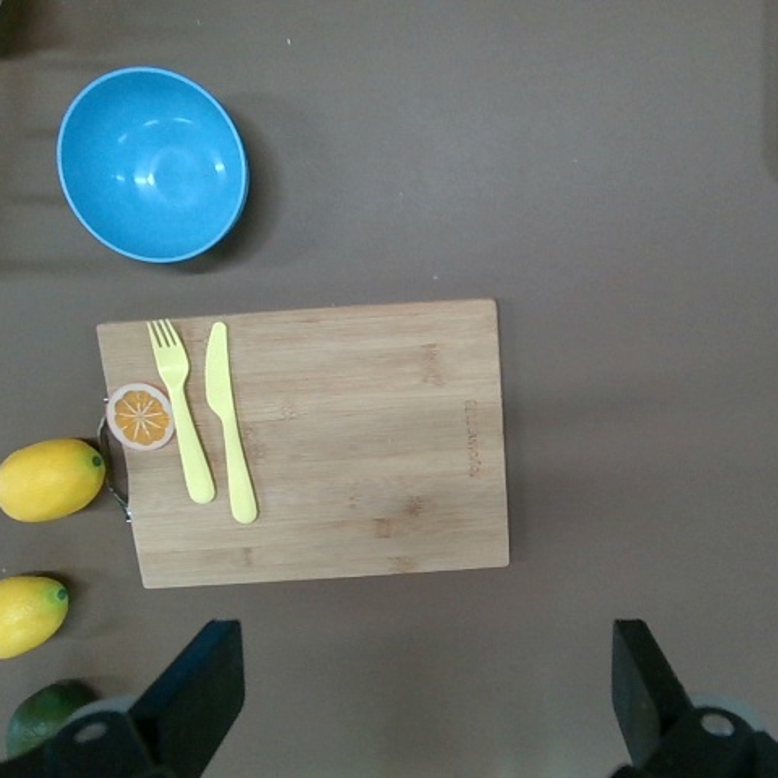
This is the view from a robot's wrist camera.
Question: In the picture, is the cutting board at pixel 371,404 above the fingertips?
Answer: yes

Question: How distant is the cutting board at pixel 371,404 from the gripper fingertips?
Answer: ~37.9 centimetres

